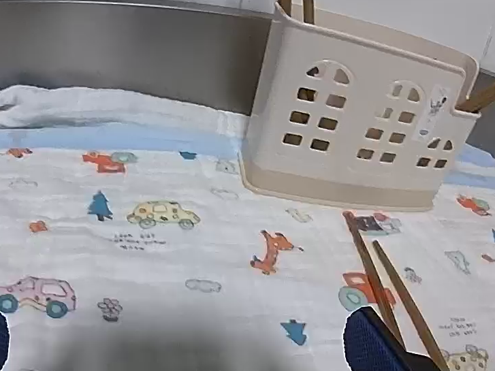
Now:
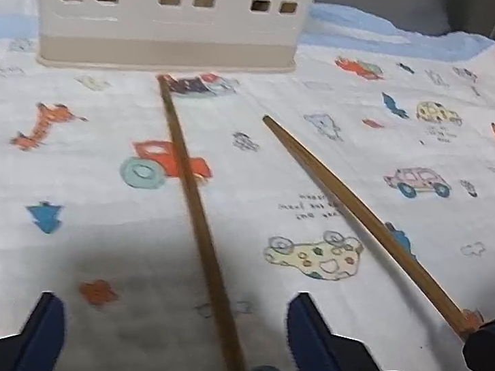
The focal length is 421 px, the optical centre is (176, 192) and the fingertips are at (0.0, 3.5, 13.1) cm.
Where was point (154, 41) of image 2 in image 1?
[341, 183]
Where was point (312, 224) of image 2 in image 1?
[459, 339]
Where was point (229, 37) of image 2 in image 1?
[395, 184]
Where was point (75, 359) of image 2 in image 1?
out of view
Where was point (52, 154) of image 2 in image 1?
[287, 280]
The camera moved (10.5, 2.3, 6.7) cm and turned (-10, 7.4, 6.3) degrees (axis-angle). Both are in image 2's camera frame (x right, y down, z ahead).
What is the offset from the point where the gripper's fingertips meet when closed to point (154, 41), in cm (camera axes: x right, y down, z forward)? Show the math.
Match in image 1: (341, 183)
Lens distortion: too large to triangulate
Estimated depth ≈ 26.6 cm
Right of the camera ≈ -1.4 cm
Down from the camera ≈ -10.0 cm
Offset = (right, down, depth) − fingertips = (-1.4, -10.0, 26.6) − (0.0, 3.5, 13.1) = (-1.4, -13.5, 13.5) cm
Would the fingertips close on that exact spot? no
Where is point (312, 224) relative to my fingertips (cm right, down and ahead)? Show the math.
Match in image 1: (459, 339)
Lens distortion: too large to triangulate
Estimated depth ≈ 20.1 cm
Right of the camera ≈ 6.8 cm
Down from the camera ≈ 1.6 cm
Offset = (right, down, depth) − fingertips = (6.8, 1.6, 20.1) − (0.0, 3.5, 13.1) = (6.8, -1.9, 7.0) cm
Would the fingertips close on that exact spot? no
